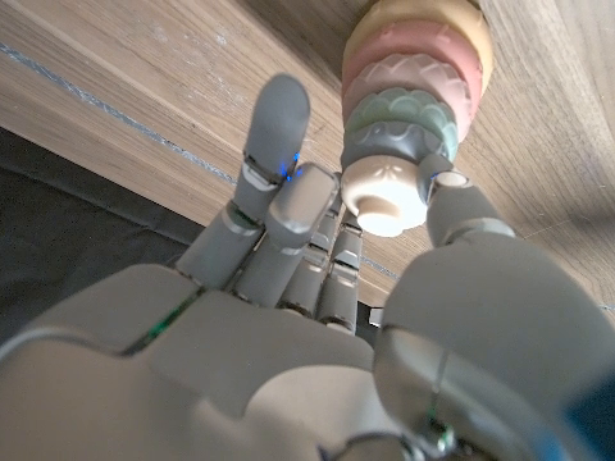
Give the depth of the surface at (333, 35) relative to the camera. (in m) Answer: 0.190
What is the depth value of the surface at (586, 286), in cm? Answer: 37.2
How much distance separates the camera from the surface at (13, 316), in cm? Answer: 44.6
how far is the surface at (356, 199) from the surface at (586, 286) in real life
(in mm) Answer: 432
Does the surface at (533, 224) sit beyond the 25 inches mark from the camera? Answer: no
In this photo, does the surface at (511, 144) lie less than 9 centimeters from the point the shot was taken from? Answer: no
